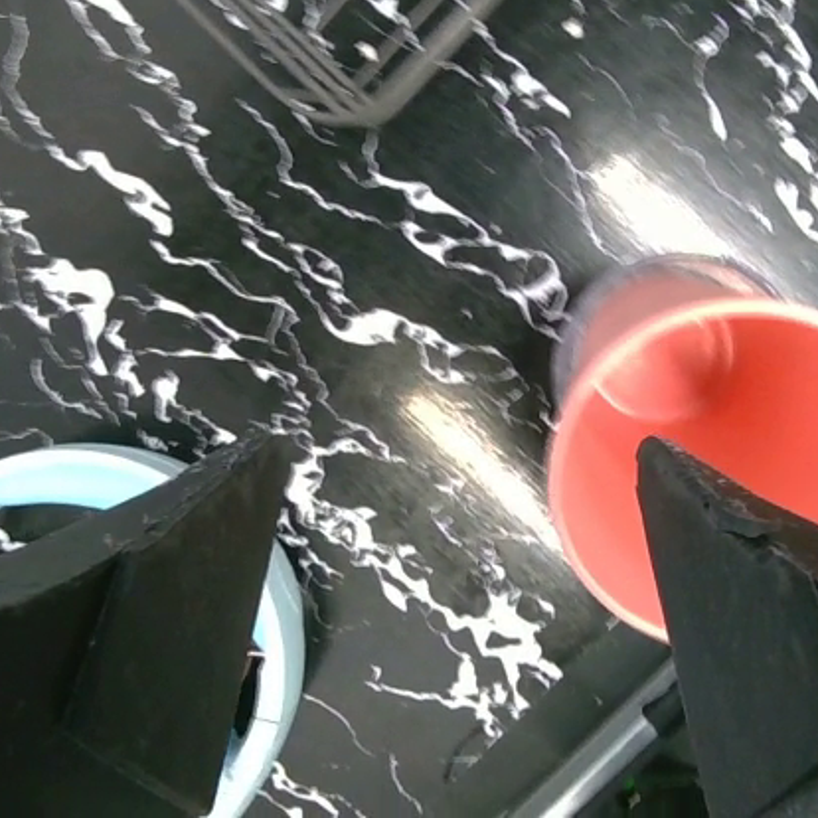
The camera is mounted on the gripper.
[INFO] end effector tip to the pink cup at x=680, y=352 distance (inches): 8.0
